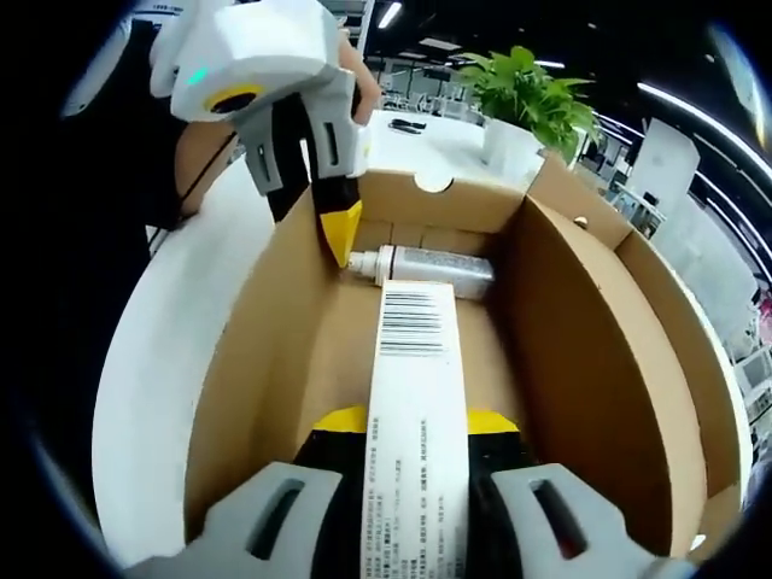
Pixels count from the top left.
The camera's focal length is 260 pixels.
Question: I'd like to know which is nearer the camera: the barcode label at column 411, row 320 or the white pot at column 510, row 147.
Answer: It's the barcode label.

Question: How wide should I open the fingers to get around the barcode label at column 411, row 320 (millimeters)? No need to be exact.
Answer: About 21 millimeters, judging by the image.

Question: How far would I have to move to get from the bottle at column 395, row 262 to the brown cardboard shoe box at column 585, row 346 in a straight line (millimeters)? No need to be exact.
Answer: It's about 141 millimeters.

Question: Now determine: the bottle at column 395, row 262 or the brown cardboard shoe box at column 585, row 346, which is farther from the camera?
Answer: I'd go with the bottle.

